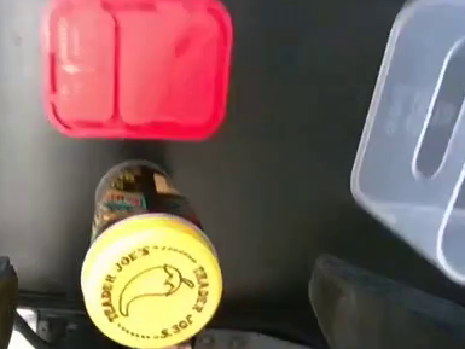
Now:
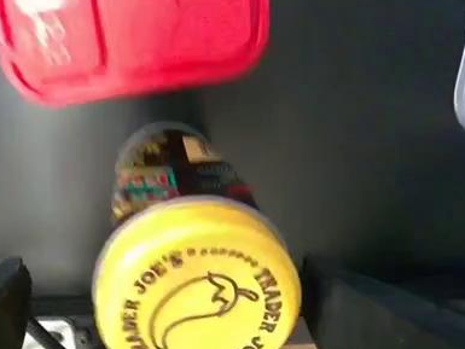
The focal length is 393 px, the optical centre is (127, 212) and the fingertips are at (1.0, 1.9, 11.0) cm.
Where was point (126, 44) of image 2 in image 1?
[132, 106]
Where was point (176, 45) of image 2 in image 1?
[165, 112]
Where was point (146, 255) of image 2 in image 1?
[126, 246]
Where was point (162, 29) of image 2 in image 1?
[157, 101]
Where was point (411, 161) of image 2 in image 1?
[317, 221]
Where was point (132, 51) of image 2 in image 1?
[135, 111]
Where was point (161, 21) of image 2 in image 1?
[157, 95]
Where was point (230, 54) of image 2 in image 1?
[199, 124]
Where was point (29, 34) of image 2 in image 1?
[67, 87]
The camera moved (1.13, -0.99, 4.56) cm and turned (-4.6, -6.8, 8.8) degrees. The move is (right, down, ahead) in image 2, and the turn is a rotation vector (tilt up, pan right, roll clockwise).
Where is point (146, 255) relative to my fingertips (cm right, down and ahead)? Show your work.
Match in image 1: (126, 246)
Lens distortion: small
With the camera's turn undone = (126, 246) rotated by (4.6, 6.8, -8.8) degrees = (175, 211)
Parallax in y = 211 - 255 = -44 px
Pixels from centre = 211 - 212 = -1 px
Depth = (focal length * move down - pixels from centre * move ahead) / parallax = (393 * (-0.99) - (-1) * 4.56) / (-44) = (-389.07 - (-4.56)) / (-44) = -384.51 / (-44) = 8.7 cm
Right of the camera = (x - centre x) * depth / focal length = (146 - 127) * 8.7 / 393 = 0.4 cm
Down from the camera = (y - centre y) * depth / focal length = (255 - 212) * 8.7 / 393 = 1.0 cm
From the fingertips = (right, down, depth) - fingertips = (0.4, 1.0, 8.7) - (1.0, 1.9, 11.0) = (-0.6, -0.9, -2.3) cm
If I closed now, would that point be between the fingertips? maybe
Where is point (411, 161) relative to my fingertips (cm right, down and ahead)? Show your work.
Match in image 1: (317, 221)
Lens distortion: small
With the camera's turn undone = (317, 221) rotated by (4.6, 6.8, -8.8) degrees = (376, 154)
Parallax in x = 376 - 411 = -35 px
Pixels from centre = 376 - 127 = 249 px
Depth = (focal length * move right - pixels from centre * move ahead) / parallax = (393 * 1.13 - 249 * 4.56) / (-35) = (444.09 - 1135.44) / (-35) = -691.35 / (-35) = 19.8 cm
Right of the camera ≈ 14.5 cm
Down from the camera ≈ -2.6 cm
From the fingertips = (right, down, depth) - fingertips = (14.5, -2.6, 19.8) - (1.0, 1.9, 11.0) = (13.5, -4.5, 8.8) cm
If I closed now, would that point be between the fingertips? no
